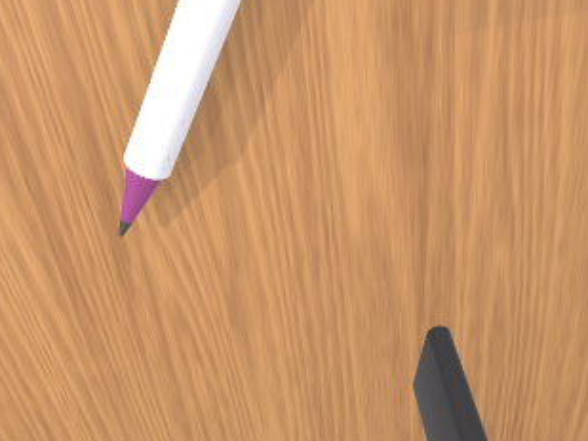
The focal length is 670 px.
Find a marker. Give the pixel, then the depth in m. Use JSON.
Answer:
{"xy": [193, 46], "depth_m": 0.193}

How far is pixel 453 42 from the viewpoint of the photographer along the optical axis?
0.701 ft

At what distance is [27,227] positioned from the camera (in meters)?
0.244

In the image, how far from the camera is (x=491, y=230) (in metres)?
0.255

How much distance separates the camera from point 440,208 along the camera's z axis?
0.813 ft
